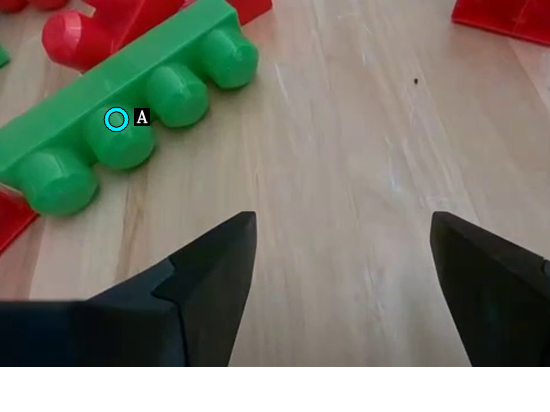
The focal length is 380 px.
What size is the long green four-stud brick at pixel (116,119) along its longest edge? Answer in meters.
0.121 metres
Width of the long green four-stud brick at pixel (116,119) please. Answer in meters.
0.046 metres
